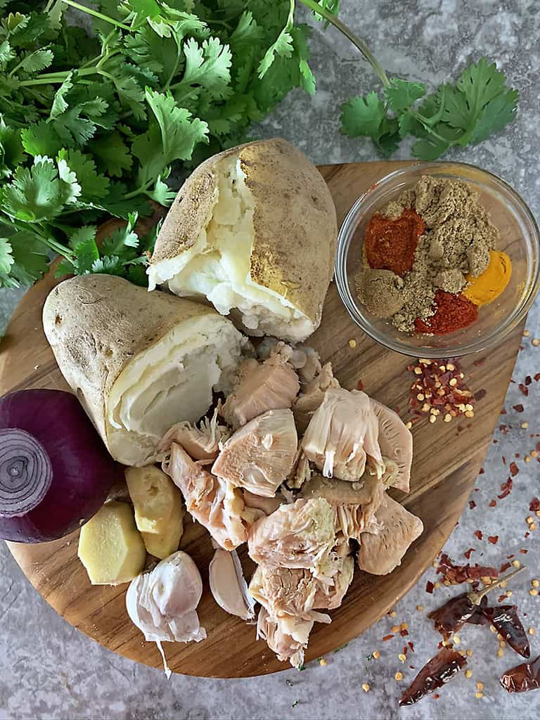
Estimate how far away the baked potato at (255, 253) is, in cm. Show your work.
Endpoints: (255, 140), (255, 336)
Actual size ≈ 8.2 cm
Apparent size = 336 - 140 = 196 px
Focal length ≈ 620 px
Depth = focal length * actual size / apparent size = 620 * 8.2 / 196 = 25.9 cm
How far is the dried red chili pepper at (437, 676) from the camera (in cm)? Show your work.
Endpoints: (401, 706), (459, 651)
Actual size ≈ 4.5 cm
Apparent size = sqrt((459 - 401)^2 + (706 - 651)^2) = 80 px
Depth = focal length * actual size / apparent size = 620 * 4.5 / 80 = 34.9 cm
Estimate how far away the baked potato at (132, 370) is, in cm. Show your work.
Endpoints: (77, 276), (197, 421)
Actual size ≈ 8.4 cm
Apparent size = sqrt((197 - 77)^2 + (421 - 276)^2) = 188 px
Depth = focal length * actual size / apparent size = 620 * 8.4 / 188 = 27.7 cm
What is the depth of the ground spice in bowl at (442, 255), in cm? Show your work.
Endpoints: (429, 174), (429, 336)
Actual size ≈ 7.6 cm
Apparent size = 336 - 174 = 162 px
Depth = focal length * actual size / apparent size = 620 * 7.6 / 162 = 29.1 cm
